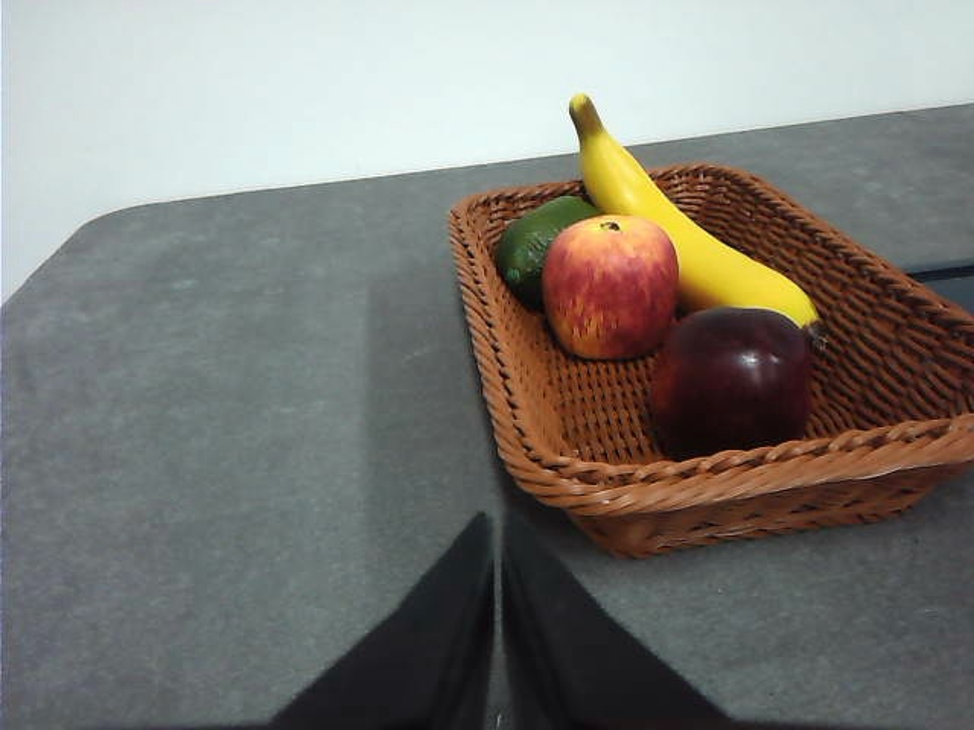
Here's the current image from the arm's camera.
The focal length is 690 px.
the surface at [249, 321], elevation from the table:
0 millimetres.
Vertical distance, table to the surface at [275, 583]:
0 millimetres.
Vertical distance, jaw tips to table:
118 millimetres.
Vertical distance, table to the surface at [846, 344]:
32 millimetres.
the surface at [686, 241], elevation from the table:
55 millimetres.
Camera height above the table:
209 millimetres.
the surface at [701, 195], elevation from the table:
47 millimetres.
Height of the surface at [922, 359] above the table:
45 millimetres.
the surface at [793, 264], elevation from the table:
43 millimetres.
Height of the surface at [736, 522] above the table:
22 millimetres.
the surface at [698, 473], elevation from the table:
62 millimetres.
